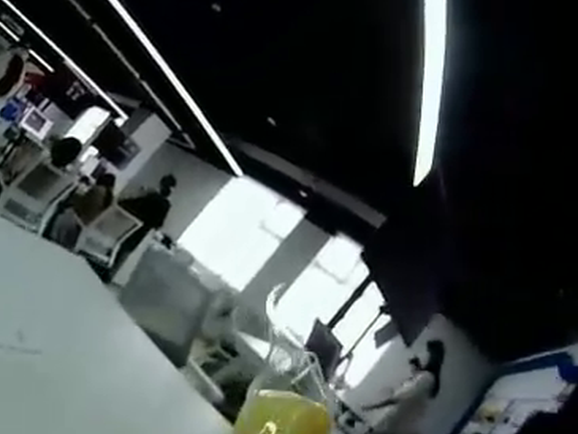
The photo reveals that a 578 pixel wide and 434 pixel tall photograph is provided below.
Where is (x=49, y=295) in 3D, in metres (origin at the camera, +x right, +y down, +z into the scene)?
(-0.524, 0.138, 0.587)

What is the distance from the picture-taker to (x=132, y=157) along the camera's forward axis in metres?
3.381

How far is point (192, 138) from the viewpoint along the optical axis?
227.60 inches

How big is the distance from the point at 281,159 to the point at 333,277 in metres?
1.792

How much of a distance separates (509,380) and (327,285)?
2713 millimetres

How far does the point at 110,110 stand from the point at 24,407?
6743mm

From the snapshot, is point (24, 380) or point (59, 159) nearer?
point (24, 380)

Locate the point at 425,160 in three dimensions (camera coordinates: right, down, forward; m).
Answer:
(0.940, -0.435, 2.207)

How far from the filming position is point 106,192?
9.147ft

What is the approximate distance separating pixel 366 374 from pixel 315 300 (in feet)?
4.081

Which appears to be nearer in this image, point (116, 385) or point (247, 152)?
point (116, 385)

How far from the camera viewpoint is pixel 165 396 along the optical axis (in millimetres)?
587

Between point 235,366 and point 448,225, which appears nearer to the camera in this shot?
point 448,225

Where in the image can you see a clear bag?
(284, 426)

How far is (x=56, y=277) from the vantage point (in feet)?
2.298

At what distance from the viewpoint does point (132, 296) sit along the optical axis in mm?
1237

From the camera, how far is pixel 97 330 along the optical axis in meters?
0.632

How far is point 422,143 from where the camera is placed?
2082 millimetres
